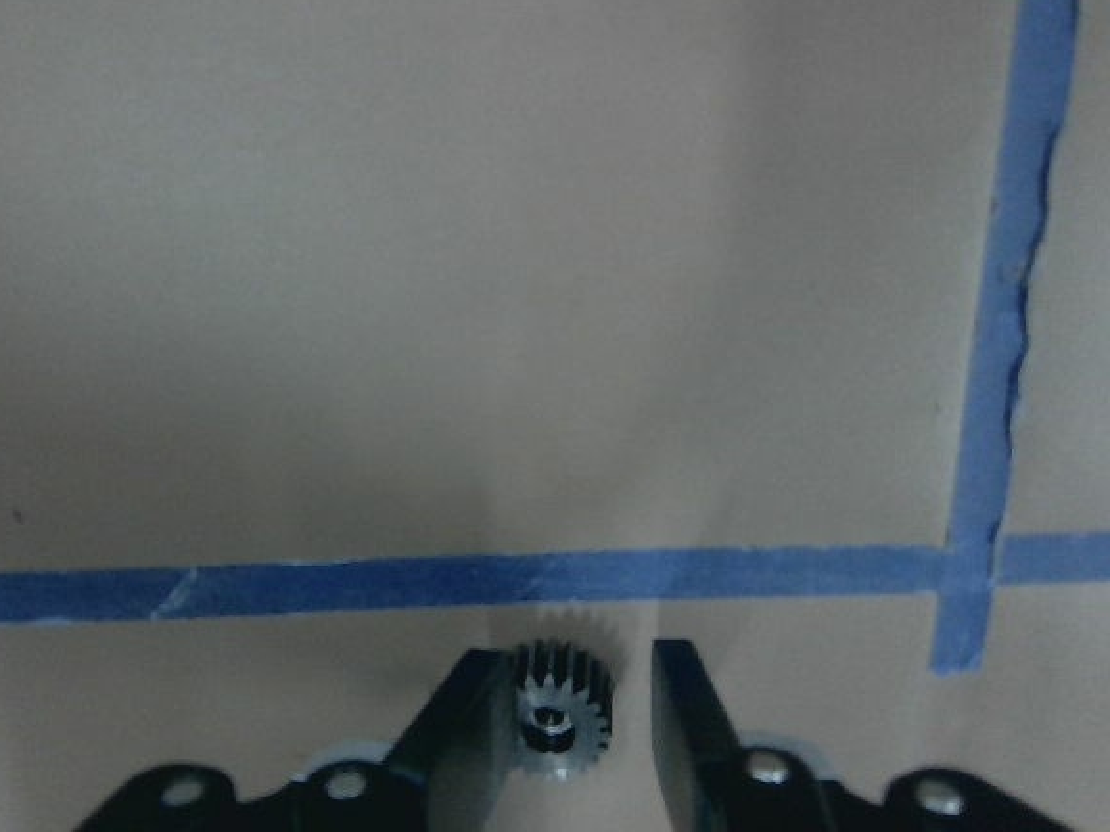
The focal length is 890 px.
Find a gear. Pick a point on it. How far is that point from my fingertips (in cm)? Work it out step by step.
Where the fingertips would meet: pixel (570, 694), depth ≈ 16.0 cm
Gear: pixel (562, 687), depth ≈ 15.5 cm
Ahead = object depth − fingertip depth = 15.5 − 16.0 = -0.5 cm
Right of the fingertips ≈ -0.2 cm
Down from the fingertips ≈ -0.3 cm
Straight-line distance = √(ahead² + right² + down²) = √((-0.5)² + (-0.2)² + (-0.3)²) = 0.6 cm
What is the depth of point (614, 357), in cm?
14.6
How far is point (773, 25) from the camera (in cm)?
13.3
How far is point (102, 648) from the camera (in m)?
0.156
